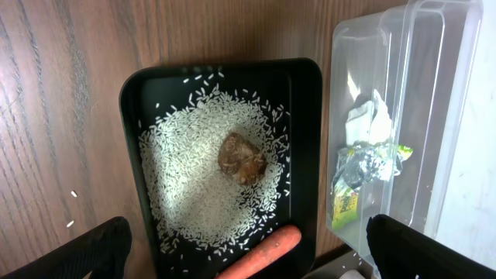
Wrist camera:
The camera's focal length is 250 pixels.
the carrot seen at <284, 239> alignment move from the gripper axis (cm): 4.4 right, then 17.8 down
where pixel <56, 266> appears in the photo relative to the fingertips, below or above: below
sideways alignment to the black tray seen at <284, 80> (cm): 3.9 right
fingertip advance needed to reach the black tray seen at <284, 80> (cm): 20.7
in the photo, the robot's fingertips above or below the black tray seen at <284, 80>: below
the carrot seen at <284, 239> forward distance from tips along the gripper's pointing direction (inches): 6.2
